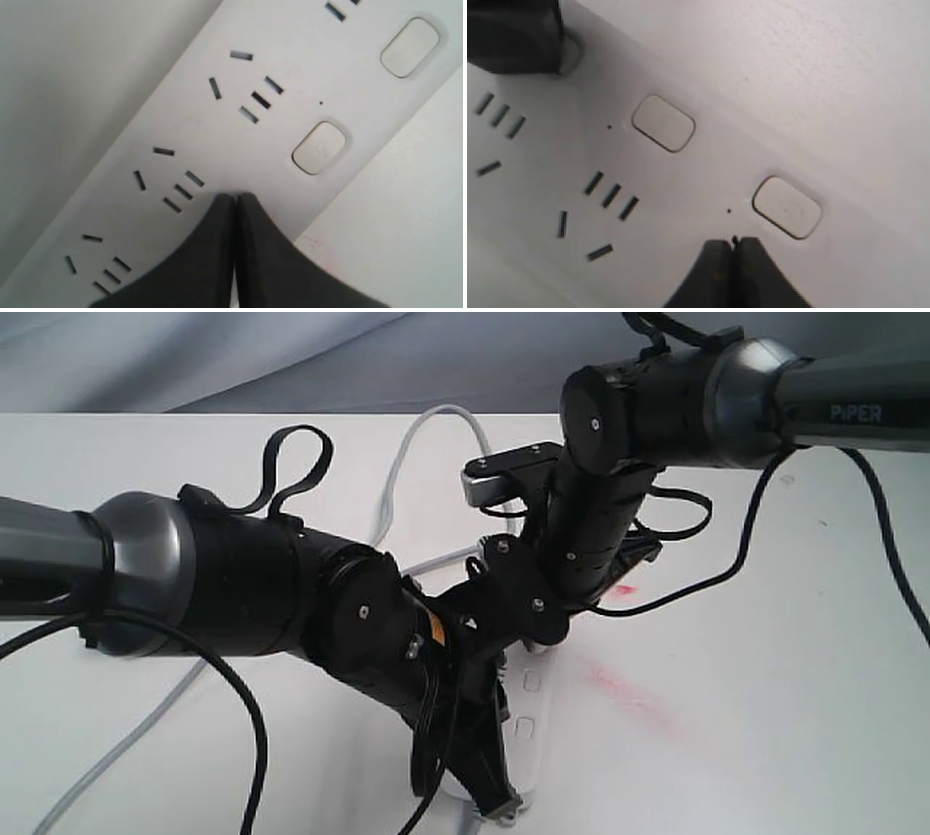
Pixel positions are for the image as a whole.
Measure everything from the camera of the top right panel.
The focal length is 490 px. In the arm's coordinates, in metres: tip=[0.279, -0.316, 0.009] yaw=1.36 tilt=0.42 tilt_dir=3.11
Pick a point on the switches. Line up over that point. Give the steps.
Switches: pixel (786, 207)
Where the gripper would land: (742, 273)
Error right in the picture ≈ 0.013 m
Error up in the picture ≈ 0.021 m
Picture right, in the arm's axes = (cos(yaw), sin(yaw)) = (cos(1.36), sin(1.36)) = (0.209, 0.978)
Picture up, in the arm's axes = (-sin(yaw), cos(yaw)) = (-0.978, 0.209)
Move = error right × picture right + error up × picture up = 0.013 × (0.209, 0.978) + 0.021 × (-0.978, 0.209) = (-0.018, 0.017) m
New position = tip + move = (0.279, -0.316) + (-0.018, 0.017) = (0.261, -0.299) m
Length of the move = √((-0.018)² + 0.017²) = 0.025 m
Lined up to begin with (within 0.02 m)? 0.025 ≥ 0.02, so no
